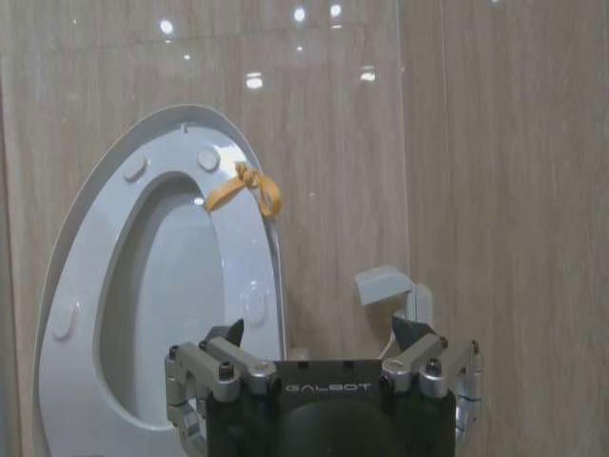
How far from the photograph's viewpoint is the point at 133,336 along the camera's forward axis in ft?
1.658

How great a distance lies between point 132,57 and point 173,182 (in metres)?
0.452

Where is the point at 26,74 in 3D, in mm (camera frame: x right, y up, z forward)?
(-727, 306, 807)

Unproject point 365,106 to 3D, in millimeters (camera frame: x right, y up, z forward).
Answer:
(151, 239, 785)

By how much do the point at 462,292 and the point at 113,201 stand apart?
58.3 cm

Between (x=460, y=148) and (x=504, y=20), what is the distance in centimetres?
15.5

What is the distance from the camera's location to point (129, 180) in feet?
1.625

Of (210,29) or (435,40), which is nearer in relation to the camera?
(435,40)

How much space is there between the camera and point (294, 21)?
78.7 centimetres

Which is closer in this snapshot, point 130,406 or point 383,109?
point 130,406

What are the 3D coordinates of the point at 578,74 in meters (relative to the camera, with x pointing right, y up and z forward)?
(0.260, 0.112, 0.295)

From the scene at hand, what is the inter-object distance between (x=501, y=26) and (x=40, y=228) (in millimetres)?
1049

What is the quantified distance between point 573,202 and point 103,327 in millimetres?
599

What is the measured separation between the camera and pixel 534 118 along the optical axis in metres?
0.349

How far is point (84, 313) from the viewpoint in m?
0.449

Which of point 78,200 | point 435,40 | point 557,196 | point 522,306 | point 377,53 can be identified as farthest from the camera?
point 377,53

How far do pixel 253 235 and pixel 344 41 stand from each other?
519 millimetres

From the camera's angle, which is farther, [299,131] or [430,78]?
[299,131]

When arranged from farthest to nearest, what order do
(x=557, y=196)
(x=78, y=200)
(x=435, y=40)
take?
(x=435, y=40), (x=78, y=200), (x=557, y=196)

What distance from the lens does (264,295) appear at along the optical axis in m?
0.438

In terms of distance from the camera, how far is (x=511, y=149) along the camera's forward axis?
388mm

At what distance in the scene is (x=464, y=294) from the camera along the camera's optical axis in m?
0.515

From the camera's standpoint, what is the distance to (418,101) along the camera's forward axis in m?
0.684
